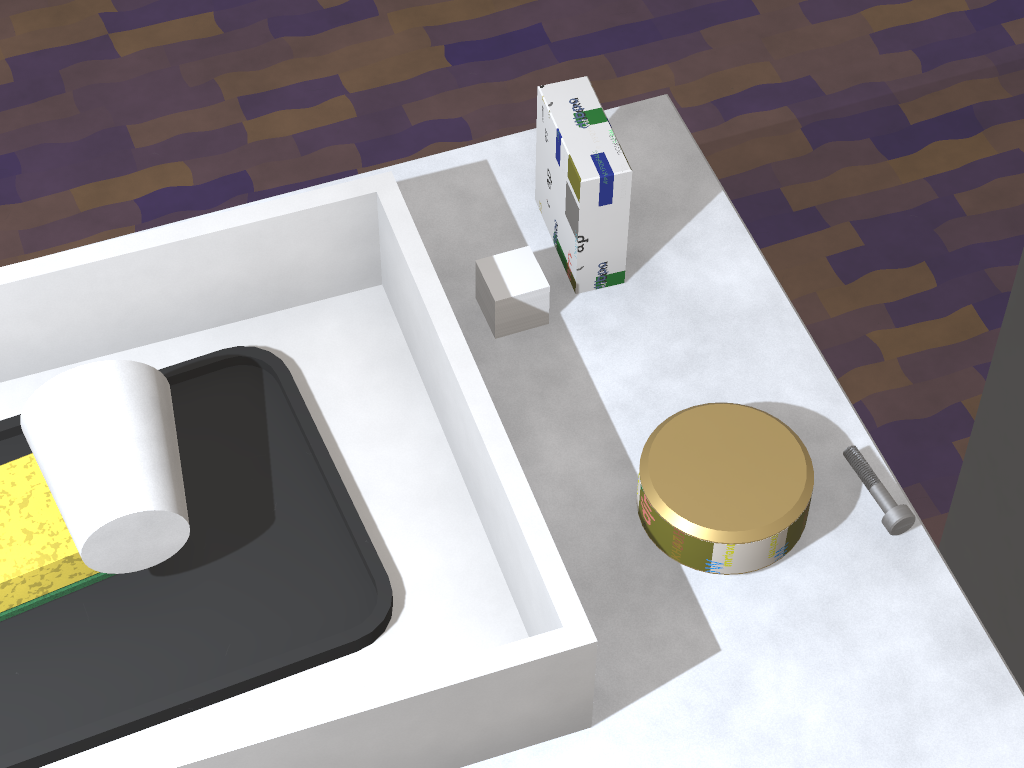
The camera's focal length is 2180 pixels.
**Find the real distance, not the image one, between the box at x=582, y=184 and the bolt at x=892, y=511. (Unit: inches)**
8.9 inches

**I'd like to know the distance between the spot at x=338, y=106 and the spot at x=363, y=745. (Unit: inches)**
55.8 inches

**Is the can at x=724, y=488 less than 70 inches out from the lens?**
yes

